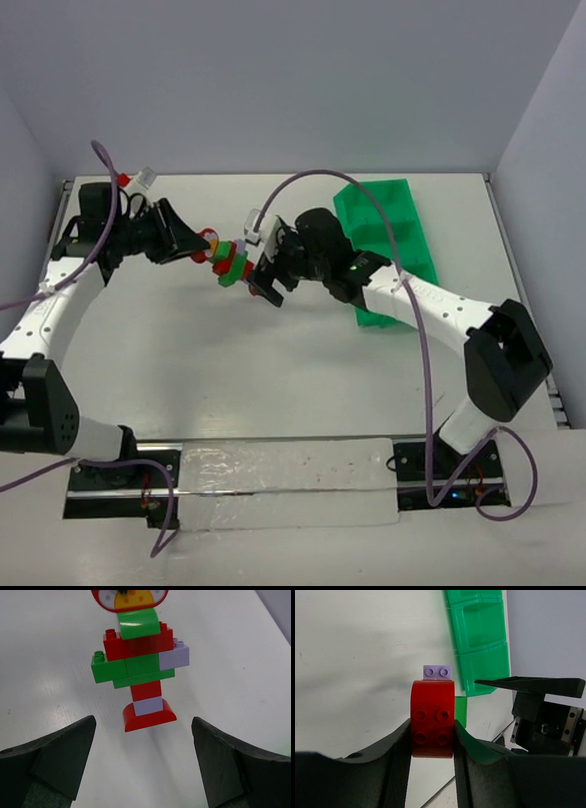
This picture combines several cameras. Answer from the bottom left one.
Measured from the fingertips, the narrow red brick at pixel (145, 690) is 41 millimetres away.
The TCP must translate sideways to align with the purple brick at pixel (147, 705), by 4 millimetres to the right.
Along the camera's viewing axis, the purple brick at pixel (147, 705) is 189 millimetres out.
